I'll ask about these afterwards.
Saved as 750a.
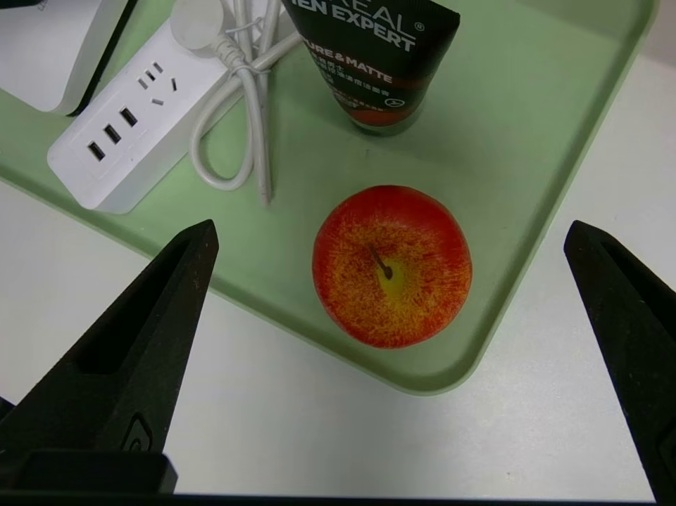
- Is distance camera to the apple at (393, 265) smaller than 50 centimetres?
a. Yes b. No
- a.
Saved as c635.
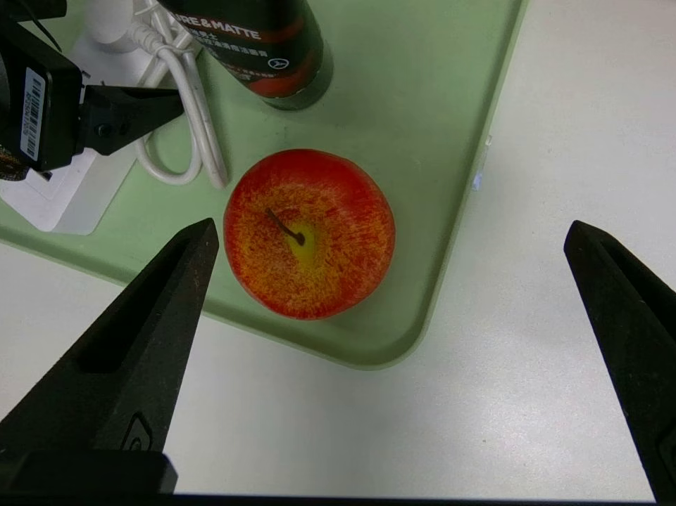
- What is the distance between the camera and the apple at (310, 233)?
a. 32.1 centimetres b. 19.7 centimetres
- b.
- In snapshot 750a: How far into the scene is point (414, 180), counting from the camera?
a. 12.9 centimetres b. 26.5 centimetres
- b.
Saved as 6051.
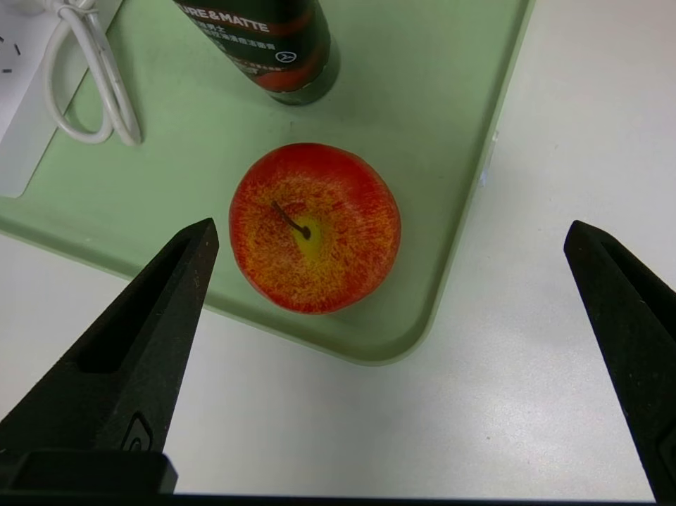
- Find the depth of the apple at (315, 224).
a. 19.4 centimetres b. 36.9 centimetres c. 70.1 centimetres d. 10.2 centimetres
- a.
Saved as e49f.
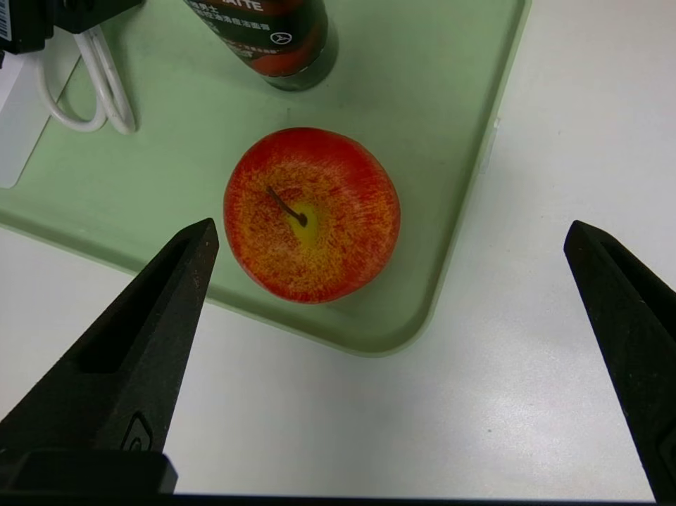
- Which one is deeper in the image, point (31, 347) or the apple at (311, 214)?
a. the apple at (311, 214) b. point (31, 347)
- b.
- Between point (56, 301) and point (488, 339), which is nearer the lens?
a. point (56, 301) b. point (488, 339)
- b.
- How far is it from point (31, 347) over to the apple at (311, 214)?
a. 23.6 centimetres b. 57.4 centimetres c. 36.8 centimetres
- a.
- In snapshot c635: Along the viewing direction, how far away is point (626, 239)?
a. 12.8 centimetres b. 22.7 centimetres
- b.
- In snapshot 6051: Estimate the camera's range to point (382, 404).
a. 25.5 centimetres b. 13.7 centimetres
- a.
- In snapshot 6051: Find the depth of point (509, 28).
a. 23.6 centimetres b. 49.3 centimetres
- a.
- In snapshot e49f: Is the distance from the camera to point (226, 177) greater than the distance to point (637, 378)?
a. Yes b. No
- a.
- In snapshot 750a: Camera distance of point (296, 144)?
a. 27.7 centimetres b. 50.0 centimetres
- a.
